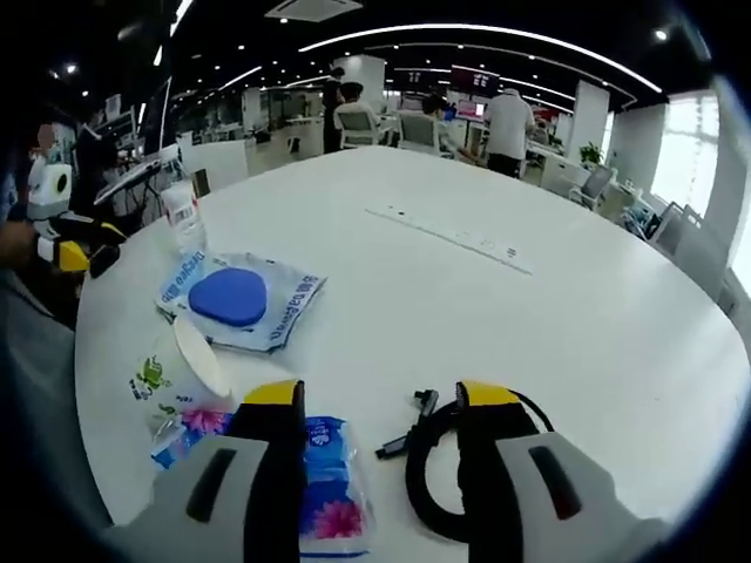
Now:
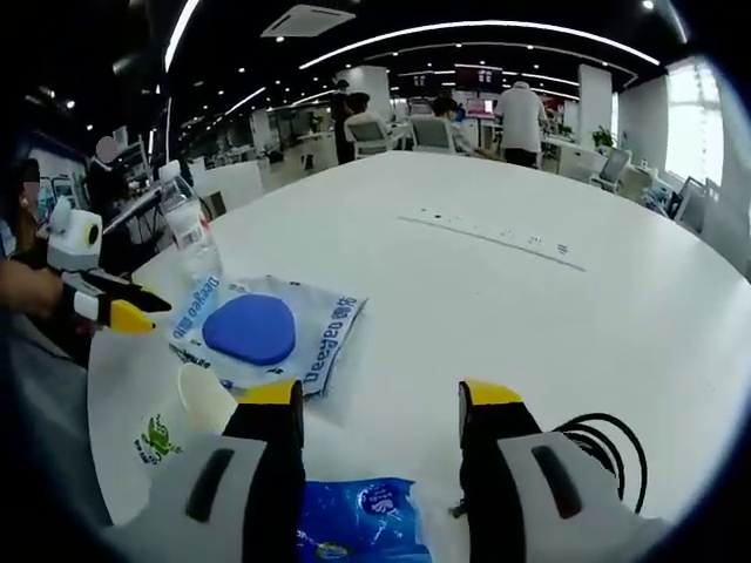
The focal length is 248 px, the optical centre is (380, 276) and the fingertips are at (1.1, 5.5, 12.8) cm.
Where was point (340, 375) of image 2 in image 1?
[298, 334]
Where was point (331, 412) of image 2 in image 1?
[289, 363]
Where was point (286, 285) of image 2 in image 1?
[263, 262]
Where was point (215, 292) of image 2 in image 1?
[200, 265]
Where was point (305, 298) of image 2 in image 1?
[278, 274]
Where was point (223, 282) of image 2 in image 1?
[207, 256]
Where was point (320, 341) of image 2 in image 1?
[286, 308]
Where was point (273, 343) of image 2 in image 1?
[247, 308]
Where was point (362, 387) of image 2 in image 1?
[314, 346]
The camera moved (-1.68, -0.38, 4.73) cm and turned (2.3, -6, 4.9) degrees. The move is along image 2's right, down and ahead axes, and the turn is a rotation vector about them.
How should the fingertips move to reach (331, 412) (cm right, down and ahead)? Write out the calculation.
Same point in image 1: (289, 363)
Lens distortion: too large to triangulate
Depth by eye ≈ 14.7 cm
Right of the camera ≈ -3.3 cm
Down from the camera ≈ 9.2 cm
From the fingertips = (right, down, depth) − fingertips = (-3.3, 9.2, 14.7) − (1.1, 5.5, 12.8) = (-4.4, 3.7, 1.9) cm
Would closing now pinch that exact spot? no
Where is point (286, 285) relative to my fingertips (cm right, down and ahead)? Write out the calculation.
Same point in image 1: (263, 262)
Lens distortion: small
Without the rotation = (263, 262) rotated by (-2.3, 6, -4.9) degrees = (293, 281)
Disparity in x = 293 − 286 = 7 px, too small to triangulate
Depth by eye ≈ 24.2 cm
Right of the camera ≈ -9.6 cm
Down from the camera ≈ 0.9 cm
From the fingertips = (right, down, depth) − fingertips = (-9.6, 0.9, 24.2) − (1.1, 5.5, 12.8) = (-10.7, -4.6, 11.4) cm
Would closing now pinch that exact spot? no
